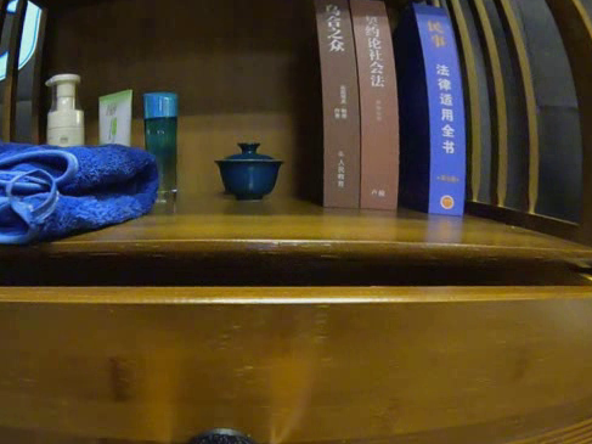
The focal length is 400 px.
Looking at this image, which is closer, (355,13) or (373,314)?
(373,314)

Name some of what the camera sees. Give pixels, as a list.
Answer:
- wooden cabinet (567, 123)
- countertop (287, 230)

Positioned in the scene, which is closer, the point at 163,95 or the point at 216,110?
the point at 163,95

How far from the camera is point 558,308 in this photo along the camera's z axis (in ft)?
0.457

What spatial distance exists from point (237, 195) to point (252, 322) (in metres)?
0.311

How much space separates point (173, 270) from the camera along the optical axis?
0.570 ft

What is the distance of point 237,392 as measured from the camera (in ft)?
0.393

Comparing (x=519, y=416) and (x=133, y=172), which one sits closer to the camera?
(x=519, y=416)

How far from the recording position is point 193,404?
117mm

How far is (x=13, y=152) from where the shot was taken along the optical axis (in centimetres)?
20.0

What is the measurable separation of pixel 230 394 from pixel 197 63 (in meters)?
0.500

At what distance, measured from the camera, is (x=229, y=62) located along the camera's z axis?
49.9 cm

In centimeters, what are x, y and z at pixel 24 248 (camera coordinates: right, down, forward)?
(-13.1, 0.9, 16.2)

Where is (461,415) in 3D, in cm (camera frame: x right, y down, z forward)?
(7.2, 8.5, 13.6)

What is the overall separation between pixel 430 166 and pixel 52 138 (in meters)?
0.393

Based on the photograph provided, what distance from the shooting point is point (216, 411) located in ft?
0.389

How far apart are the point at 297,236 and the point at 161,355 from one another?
98mm

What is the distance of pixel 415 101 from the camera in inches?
15.32
